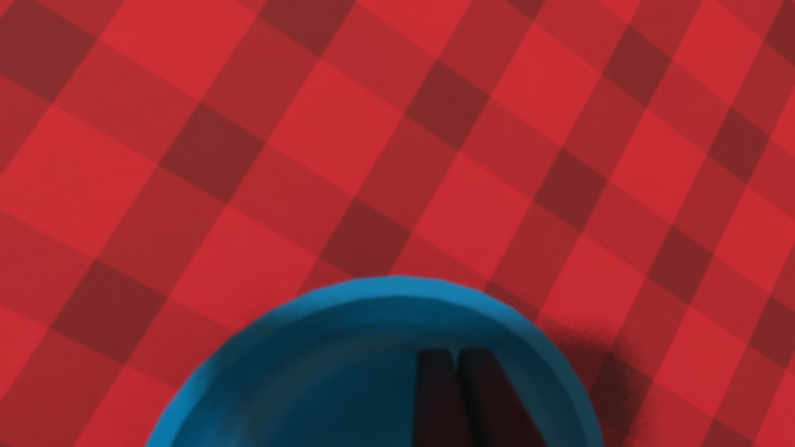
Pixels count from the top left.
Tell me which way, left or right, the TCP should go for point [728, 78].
Right.
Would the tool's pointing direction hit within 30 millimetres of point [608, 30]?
No.
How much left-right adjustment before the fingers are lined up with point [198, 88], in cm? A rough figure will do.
Left by 4 centimetres.
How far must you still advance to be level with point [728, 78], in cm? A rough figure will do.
About 5 centimetres.
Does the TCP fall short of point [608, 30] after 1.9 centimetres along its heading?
Yes.
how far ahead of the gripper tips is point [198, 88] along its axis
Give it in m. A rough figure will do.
About 0.02 metres.
